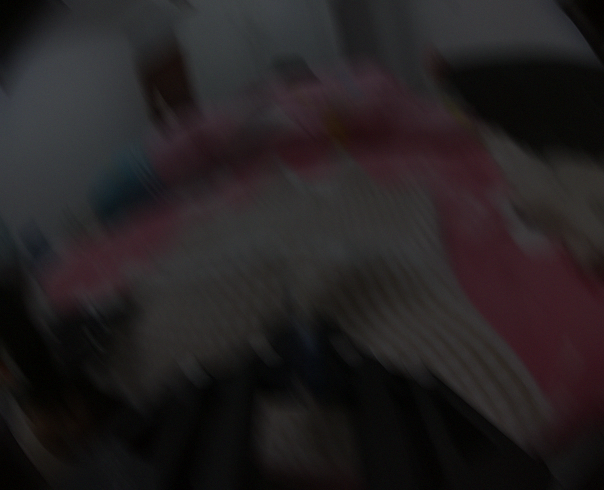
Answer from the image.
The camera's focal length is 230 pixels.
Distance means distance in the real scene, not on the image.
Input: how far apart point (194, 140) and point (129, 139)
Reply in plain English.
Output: Straight-line distance, point (194, 140) to point (129, 139): 2408 millimeters.
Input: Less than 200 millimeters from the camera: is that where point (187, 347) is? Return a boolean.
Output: true
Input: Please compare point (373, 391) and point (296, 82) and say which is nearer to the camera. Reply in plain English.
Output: Between point (296, 82) and point (373, 391), the nearer to the camera turns out to be point (373, 391).
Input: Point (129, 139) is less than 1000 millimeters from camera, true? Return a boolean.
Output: false
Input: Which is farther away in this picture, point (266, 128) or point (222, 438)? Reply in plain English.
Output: Seen from the camera, of point (266, 128) and point (222, 438) the further one is point (266, 128).
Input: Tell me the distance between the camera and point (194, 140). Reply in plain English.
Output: Measured from the camera, point (194, 140) is 577 millimeters away.
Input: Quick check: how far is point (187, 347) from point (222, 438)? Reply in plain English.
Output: The straight-line distance between point (187, 347) and point (222, 438) is 124 millimeters.
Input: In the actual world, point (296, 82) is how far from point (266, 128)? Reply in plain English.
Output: Measured in 3D, the distance from point (296, 82) to point (266, 128) is 228 millimeters.
